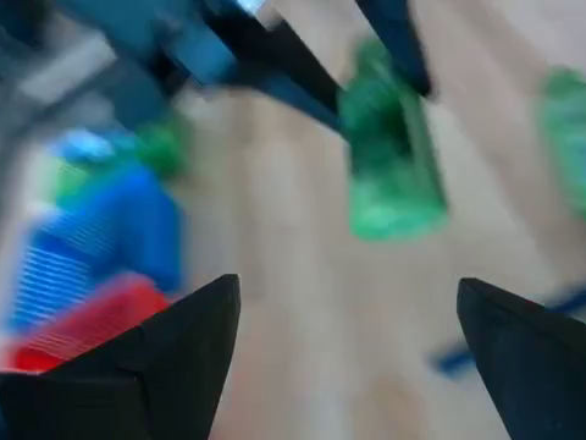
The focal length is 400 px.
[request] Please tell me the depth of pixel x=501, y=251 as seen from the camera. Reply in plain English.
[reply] It's about 0.220 meters away.
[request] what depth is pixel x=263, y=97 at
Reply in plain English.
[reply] About 0.389 meters.
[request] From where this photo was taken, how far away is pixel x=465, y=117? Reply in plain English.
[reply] Depth: 0.272 meters.
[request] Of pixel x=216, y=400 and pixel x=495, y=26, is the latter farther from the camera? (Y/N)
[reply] Y.
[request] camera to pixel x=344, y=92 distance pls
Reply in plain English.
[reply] Looks like 0.164 meters.
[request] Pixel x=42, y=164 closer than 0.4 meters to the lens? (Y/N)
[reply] N.
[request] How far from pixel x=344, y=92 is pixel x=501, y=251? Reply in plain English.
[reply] 0.134 meters or so.
